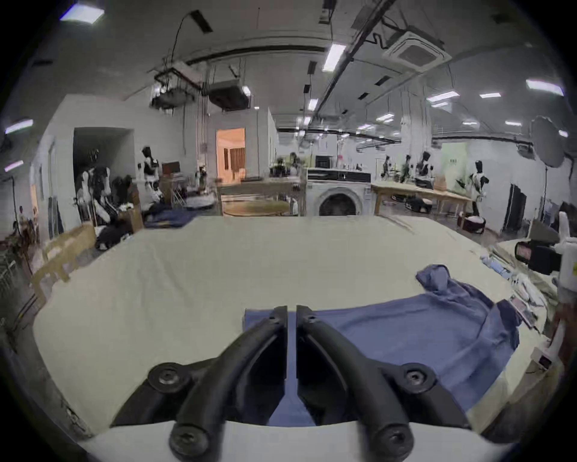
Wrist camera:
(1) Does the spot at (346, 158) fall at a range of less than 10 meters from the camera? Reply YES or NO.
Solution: YES
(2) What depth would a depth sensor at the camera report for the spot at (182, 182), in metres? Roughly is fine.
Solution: 4.0
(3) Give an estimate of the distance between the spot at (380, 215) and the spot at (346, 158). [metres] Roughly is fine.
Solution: 7.6
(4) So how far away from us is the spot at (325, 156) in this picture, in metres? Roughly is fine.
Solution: 7.7
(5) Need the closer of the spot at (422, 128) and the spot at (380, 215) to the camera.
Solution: spot at (380, 215)
